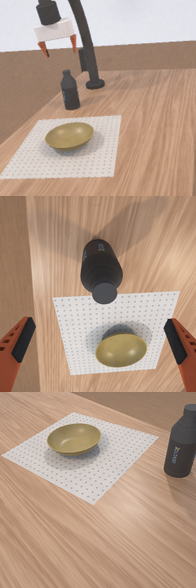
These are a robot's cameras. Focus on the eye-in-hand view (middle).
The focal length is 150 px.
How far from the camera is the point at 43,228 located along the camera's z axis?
0.886 ft

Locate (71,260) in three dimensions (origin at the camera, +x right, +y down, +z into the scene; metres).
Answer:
(-0.056, -0.070, 0.305)

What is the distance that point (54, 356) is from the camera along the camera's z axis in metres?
0.469

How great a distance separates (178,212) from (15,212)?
93.9 cm

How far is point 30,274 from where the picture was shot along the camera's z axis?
1.085m

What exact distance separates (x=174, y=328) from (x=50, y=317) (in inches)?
13.15

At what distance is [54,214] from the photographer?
0.850ft

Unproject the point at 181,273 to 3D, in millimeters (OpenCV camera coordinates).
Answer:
(192, -47, 335)

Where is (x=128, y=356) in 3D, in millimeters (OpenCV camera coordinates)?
(98, 201, 464)

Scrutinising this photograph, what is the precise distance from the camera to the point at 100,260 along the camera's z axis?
7.53 inches

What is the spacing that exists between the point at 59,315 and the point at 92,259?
0.764 ft

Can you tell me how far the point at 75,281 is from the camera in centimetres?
33.1

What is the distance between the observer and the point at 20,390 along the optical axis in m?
1.941

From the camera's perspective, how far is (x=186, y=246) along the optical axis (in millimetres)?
302

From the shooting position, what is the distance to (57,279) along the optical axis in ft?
1.072
